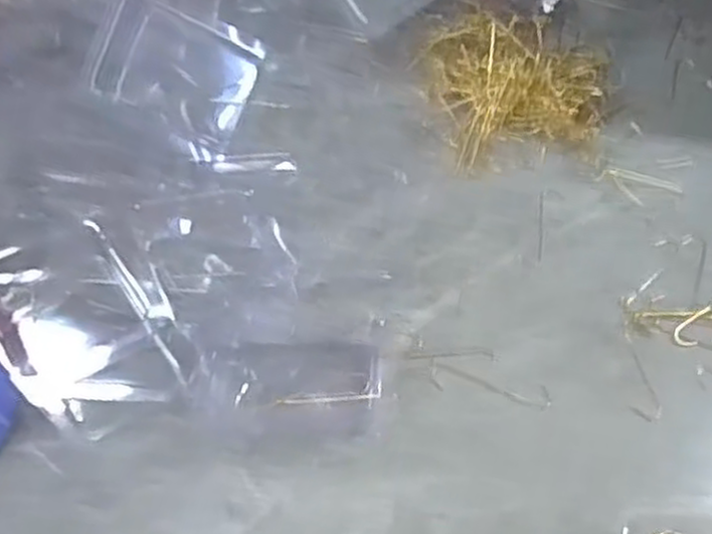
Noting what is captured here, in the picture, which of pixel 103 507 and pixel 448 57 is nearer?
pixel 103 507

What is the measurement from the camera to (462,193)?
1.557 feet

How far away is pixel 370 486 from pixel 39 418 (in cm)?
16.1

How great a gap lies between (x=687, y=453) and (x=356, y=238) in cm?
22.1

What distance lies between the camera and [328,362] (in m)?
0.404

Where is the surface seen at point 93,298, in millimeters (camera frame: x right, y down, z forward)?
(-134, 19, 448)

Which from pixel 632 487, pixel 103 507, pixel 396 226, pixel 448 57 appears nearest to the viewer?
pixel 632 487

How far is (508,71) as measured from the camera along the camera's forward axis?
1.637 feet

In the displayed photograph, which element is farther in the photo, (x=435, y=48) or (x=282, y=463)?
(x=435, y=48)

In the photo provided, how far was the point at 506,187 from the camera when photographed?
0.474 meters

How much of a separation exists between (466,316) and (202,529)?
6.62 inches

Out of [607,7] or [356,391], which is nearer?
[356,391]

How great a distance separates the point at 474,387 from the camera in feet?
1.263

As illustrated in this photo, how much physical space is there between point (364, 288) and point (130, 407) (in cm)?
13.1

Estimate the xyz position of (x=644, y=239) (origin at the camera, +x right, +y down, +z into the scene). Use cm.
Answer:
(17.2, -1.7, 43.9)

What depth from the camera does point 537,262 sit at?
43.6 centimetres

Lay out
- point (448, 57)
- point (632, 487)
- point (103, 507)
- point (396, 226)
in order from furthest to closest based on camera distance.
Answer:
point (448, 57), point (396, 226), point (103, 507), point (632, 487)

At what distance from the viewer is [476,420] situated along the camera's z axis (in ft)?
1.221

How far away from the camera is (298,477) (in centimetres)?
36.5

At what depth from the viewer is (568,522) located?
334 mm

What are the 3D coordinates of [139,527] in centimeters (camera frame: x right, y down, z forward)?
(-9.4, 11.8, 36.2)

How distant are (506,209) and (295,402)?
6.90 inches

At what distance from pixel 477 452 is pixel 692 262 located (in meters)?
0.177
